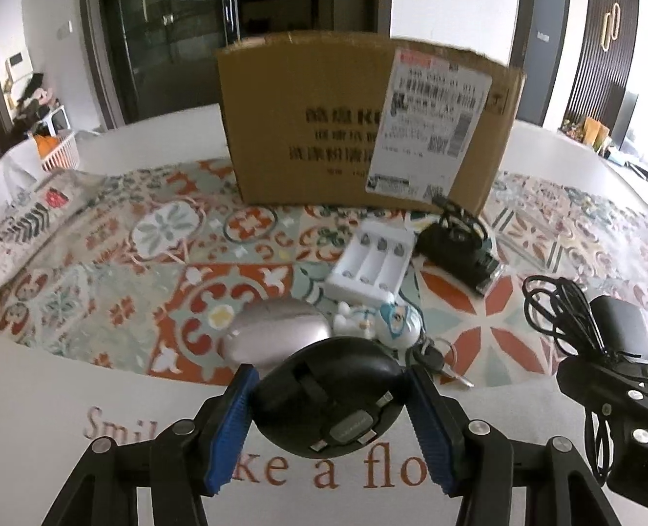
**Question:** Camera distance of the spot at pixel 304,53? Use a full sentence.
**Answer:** The distance from the camera to the spot at pixel 304,53 is 17.1 centimetres.

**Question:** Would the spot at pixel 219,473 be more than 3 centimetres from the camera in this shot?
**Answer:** Yes.

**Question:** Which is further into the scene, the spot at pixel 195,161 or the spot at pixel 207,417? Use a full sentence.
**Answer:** Of the spot at pixel 195,161 and the spot at pixel 207,417, the one farther from the camera is the spot at pixel 195,161.

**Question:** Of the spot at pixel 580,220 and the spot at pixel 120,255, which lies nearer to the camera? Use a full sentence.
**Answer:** Between the spot at pixel 580,220 and the spot at pixel 120,255, the one more in the foreground is the spot at pixel 120,255.

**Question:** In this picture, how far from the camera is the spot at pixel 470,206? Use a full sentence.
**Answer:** From the viewpoint of this photo, the spot at pixel 470,206 is 25.6 centimetres away.

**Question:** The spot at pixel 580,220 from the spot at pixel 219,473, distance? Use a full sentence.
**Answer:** Measured point to point, the spot at pixel 580,220 and the spot at pixel 219,473 are 44.4 centimetres apart.

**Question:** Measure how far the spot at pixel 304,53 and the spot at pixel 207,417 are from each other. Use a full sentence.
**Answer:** The estimated distance from the spot at pixel 207,417 to the spot at pixel 304,53 is 21.5 centimetres.

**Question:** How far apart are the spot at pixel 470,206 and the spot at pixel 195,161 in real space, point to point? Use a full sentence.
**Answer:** The Euclidean distance from the spot at pixel 470,206 to the spot at pixel 195,161 measures 34.4 centimetres.

